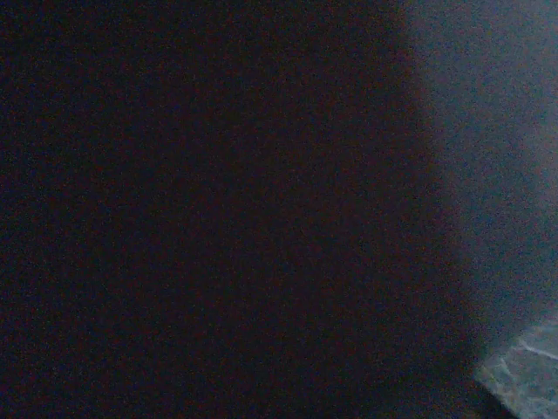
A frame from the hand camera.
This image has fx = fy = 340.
depth of the point at x=531, y=402
(Unit: cm) Answer in a sentence.
The distance from the camera to the point at x=531, y=402 is 6.9 cm.

Quick check: how far is the point at x=531, y=402 from the point at x=514, y=346 in cm? Answer in a sentence.
Between the point at x=531, y=402 and the point at x=514, y=346, the distance is 1.2 cm.

How much distance separates the camera from the point at x=514, y=346 in cm? Answer in a sentence.
The distance from the camera to the point at x=514, y=346 is 7.0 cm.

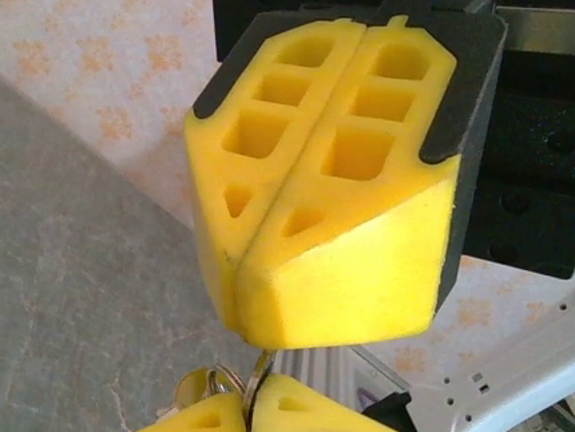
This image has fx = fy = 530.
depth of the point at x=165, y=110
(Unit: cm) Answer in a sentence.
The distance from the camera to the point at x=165, y=110 is 70.1 cm.

Quick check: how far is the point at x=8, y=139 from the point at x=214, y=284 in cm? Answer in a sentence.
Between the point at x=8, y=139 and the point at x=214, y=284, the distance is 59.5 cm.

How much distance separates the camera from the point at x=23, y=216 in cm? Answer in a sentence.
The distance from the camera to the point at x=23, y=216 is 51.3 cm.

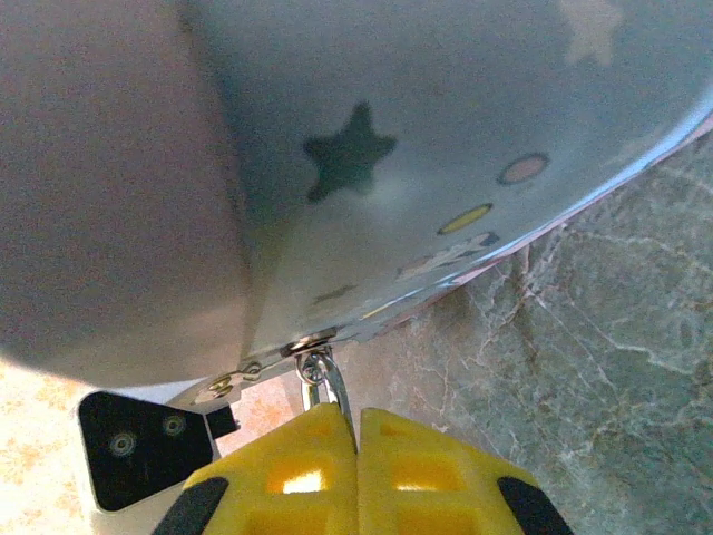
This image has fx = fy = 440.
depth of the point at x=430, y=354
(Unit: cm) Answer in a sentence.
The distance from the camera to the point at x=430, y=354 is 14.5 cm.

Quick check: how far is the point at x=536, y=312 from the point at x=528, y=282 in cm? Answer in a sentence.
Between the point at x=536, y=312 and the point at x=528, y=282, the distance is 0.7 cm.

How much distance separates the camera from the point at x=177, y=470 in cm? Answer in a sentence.
The distance from the camera to the point at x=177, y=470 is 15.8 cm.

